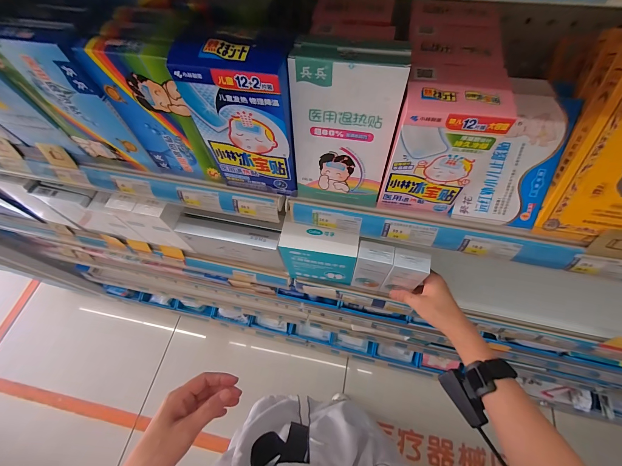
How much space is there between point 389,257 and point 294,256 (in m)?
0.15

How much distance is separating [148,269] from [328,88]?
74.8 centimetres

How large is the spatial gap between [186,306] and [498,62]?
120.3 centimetres

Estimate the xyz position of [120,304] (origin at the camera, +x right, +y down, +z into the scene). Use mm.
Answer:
(-1038, 392, 1516)

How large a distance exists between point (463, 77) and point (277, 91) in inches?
6.44

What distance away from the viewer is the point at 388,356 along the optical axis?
3.459 ft

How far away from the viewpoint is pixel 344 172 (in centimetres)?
32.0

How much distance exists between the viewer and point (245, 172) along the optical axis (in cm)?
34.8

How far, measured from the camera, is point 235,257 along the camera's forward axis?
0.53 metres

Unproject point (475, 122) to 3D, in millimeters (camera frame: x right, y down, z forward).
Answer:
(135, -90, 228)

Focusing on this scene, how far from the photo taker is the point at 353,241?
424mm

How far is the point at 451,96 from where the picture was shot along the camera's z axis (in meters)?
0.23

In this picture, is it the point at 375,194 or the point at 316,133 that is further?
the point at 375,194

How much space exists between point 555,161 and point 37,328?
1992mm

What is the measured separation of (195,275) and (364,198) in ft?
1.87

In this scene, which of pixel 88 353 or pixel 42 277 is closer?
pixel 42 277

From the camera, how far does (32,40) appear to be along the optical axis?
0.26m

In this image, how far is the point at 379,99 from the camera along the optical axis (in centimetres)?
24.6

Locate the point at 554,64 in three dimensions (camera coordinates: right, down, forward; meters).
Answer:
(0.293, -0.204, 0.336)

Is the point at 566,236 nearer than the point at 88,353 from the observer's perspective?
Yes

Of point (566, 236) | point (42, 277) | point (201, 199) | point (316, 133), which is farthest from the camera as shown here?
point (42, 277)

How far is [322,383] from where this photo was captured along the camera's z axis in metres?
1.13

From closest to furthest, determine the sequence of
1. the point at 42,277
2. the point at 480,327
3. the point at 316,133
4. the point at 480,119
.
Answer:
the point at 480,119 < the point at 316,133 < the point at 480,327 < the point at 42,277
